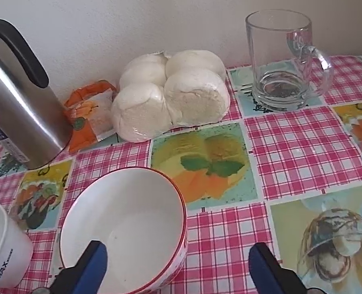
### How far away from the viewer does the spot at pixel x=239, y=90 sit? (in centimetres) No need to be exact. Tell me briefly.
Maybe 36 cm.

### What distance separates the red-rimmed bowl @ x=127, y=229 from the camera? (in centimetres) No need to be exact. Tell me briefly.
23 cm from the camera.

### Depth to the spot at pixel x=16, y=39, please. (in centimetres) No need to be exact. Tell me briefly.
Close to 24 cm.

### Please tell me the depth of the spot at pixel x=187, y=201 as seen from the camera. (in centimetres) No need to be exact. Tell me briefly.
About 25 cm.

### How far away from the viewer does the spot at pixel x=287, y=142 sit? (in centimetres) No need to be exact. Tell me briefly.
Maybe 26 cm.

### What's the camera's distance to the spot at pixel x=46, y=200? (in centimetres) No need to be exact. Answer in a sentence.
It's about 31 cm away.

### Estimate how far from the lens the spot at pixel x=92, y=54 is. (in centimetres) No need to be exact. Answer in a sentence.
It's 41 cm away.

